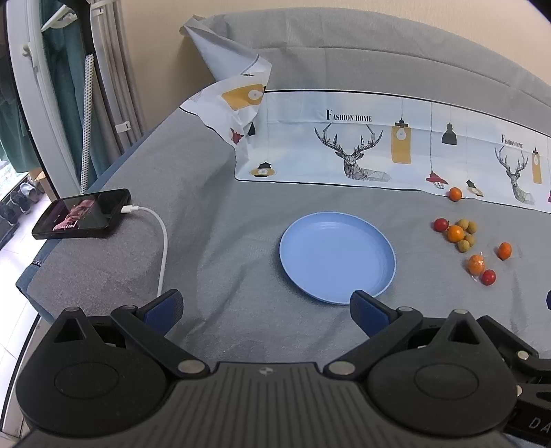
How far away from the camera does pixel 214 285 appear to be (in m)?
0.382

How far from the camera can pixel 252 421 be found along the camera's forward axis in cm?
4.2

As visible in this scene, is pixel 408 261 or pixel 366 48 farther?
pixel 366 48

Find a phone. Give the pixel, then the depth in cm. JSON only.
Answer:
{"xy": [82, 213], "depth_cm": 26.2}

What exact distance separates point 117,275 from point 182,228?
130mm

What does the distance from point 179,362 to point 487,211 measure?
2.453 ft

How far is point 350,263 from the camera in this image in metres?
0.413

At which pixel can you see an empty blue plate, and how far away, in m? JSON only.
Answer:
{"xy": [337, 257], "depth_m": 0.423}

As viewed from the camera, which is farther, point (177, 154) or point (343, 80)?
point (343, 80)

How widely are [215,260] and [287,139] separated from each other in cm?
42.4

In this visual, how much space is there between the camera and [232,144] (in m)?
0.556

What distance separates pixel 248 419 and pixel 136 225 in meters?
0.288

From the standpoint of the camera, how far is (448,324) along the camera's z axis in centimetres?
7.3

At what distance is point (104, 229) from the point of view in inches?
9.59

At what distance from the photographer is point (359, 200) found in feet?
1.775

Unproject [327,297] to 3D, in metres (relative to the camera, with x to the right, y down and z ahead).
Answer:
(0.088, 0.101, 0.367)

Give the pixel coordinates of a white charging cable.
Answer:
[165,248]

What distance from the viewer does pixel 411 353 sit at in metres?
0.061

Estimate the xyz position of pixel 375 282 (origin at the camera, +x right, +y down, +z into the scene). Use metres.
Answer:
(0.171, 0.083, 0.379)

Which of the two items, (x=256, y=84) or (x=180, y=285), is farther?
(x=256, y=84)
